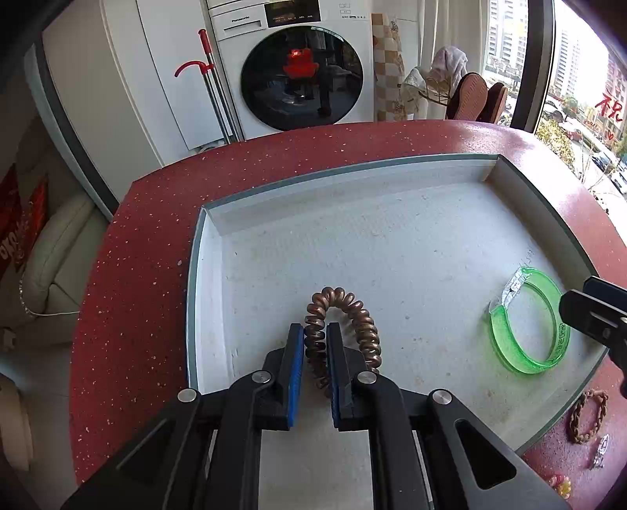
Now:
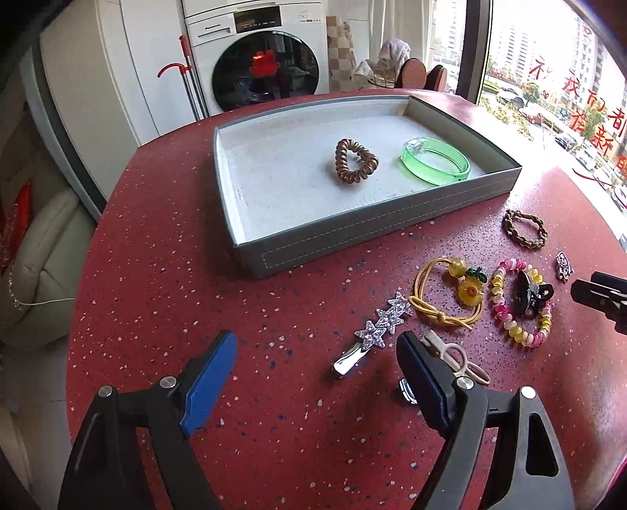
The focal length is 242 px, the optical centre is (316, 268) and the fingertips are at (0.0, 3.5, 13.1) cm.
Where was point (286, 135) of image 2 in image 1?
[313, 218]
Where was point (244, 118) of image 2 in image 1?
[247, 192]
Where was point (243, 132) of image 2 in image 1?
[245, 212]
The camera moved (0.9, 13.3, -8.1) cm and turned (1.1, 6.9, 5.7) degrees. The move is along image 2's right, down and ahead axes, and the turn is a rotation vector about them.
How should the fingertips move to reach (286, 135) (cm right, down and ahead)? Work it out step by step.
Same point in image 1: (313, 218)
Lens distortion: too large to triangulate
Depth by eye ≈ 26.4 cm
Right of the camera ≈ -3.7 cm
Down from the camera ≈ -16.3 cm
From the fingertips = (right, down, depth) - fingertips = (-3.7, -16.3, 26.4) - (0.0, 3.5, 13.1) = (-3.7, -19.8, 13.3) cm
Is that point where the fingertips would close? no
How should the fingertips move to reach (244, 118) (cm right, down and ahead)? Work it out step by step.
Same point in image 1: (247, 192)
Lens distortion: too large to triangulate
Depth by eye ≈ 24.4 cm
Right of the camera ≈ -8.7 cm
Down from the camera ≈ -18.1 cm
From the fingertips = (right, down, depth) - fingertips = (-8.7, -18.1, 24.4) - (0.0, 3.5, 13.1) = (-8.7, -21.6, 11.3) cm
Is that point where the fingertips would close? no
